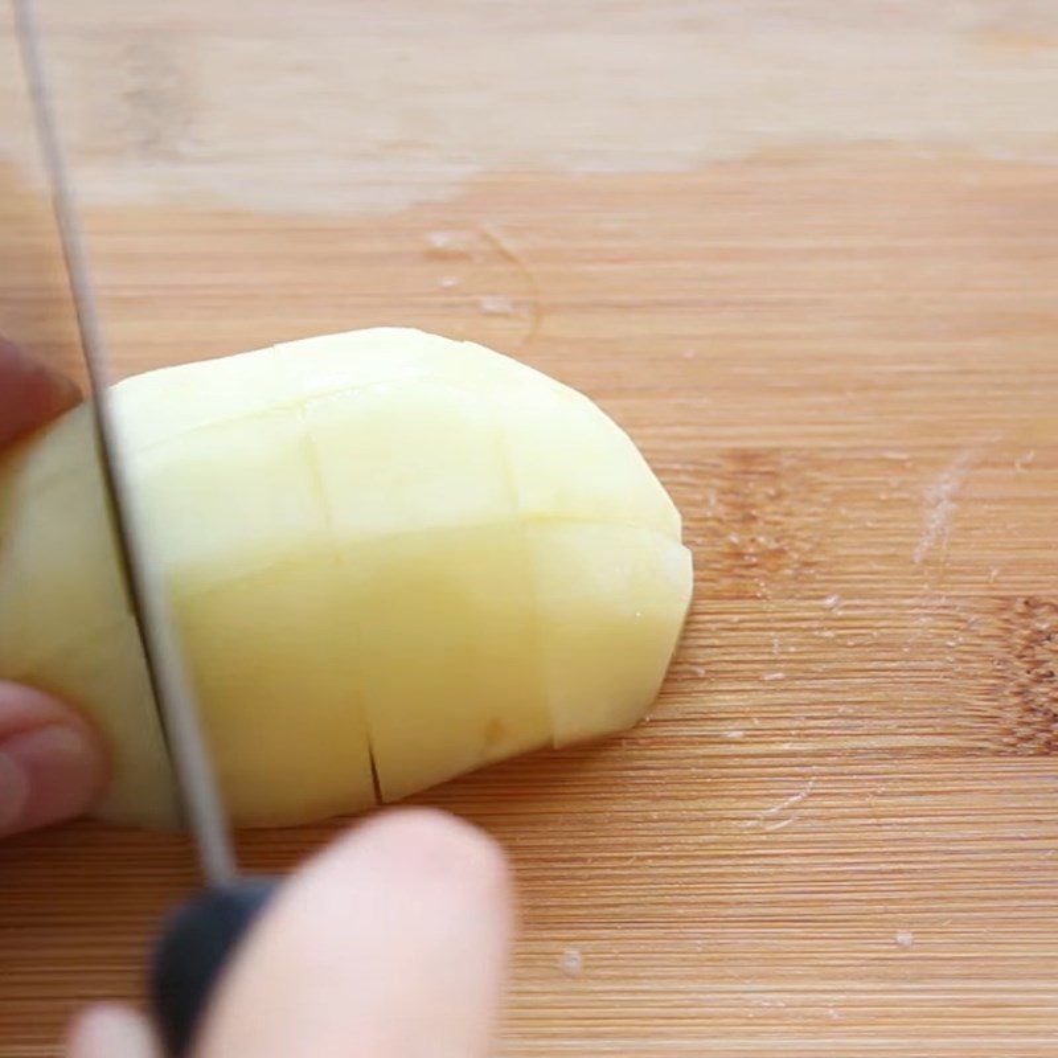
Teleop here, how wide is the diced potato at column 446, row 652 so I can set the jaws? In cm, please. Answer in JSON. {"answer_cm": 1.9}
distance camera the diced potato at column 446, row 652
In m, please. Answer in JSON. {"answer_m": 0.208}
